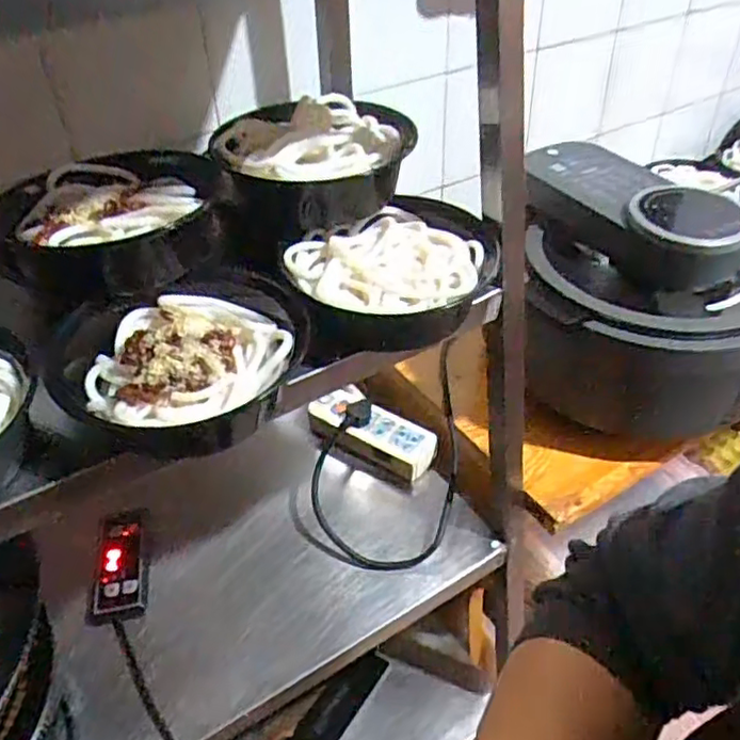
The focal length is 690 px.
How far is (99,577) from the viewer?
72.2cm

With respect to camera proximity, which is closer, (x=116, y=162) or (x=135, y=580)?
(x=116, y=162)

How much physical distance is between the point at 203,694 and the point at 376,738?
34.0cm

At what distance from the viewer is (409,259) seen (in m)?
0.54

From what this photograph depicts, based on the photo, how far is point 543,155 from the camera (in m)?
0.83

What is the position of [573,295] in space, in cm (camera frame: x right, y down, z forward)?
(20.1, -7.3, 67.9)

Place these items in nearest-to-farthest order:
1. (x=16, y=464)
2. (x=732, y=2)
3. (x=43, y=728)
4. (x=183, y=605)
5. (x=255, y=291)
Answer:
(x=16, y=464) → (x=255, y=291) → (x=43, y=728) → (x=183, y=605) → (x=732, y=2)

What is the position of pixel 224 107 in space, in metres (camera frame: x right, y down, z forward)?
(-0.161, -0.292, 0.761)

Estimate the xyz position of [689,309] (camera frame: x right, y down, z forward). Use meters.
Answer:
(0.313, -0.059, 0.671)

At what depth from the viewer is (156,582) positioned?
71.9 cm

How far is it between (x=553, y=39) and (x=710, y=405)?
1.880 ft

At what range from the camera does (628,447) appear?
767 millimetres

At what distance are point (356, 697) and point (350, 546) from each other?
0.30 metres

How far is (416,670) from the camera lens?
964 mm

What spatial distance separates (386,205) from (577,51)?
2.081 feet

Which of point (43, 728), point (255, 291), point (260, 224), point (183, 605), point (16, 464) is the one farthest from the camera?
point (183, 605)

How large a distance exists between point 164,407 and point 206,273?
11.2cm

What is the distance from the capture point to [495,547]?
2.449ft

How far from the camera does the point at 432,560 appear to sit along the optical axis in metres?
0.74

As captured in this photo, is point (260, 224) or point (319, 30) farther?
point (319, 30)

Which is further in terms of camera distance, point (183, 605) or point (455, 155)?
point (455, 155)

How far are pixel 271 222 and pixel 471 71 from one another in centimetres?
47.4

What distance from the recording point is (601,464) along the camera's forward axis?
2.545 ft
